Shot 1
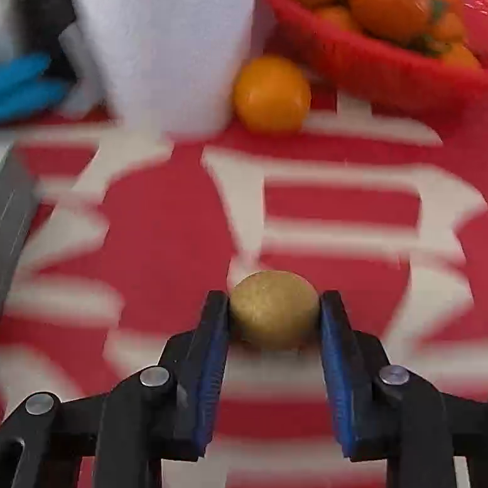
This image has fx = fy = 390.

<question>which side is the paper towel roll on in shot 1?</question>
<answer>left</answer>
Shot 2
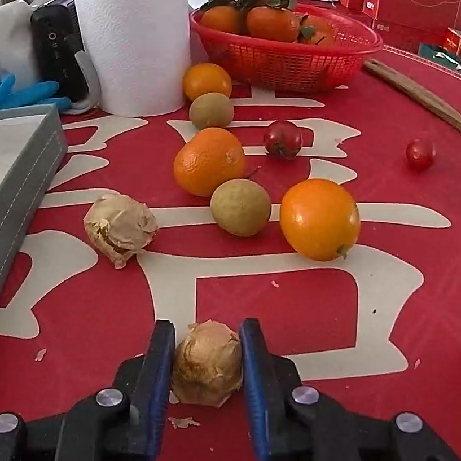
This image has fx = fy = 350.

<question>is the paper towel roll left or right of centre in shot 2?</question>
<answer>left</answer>
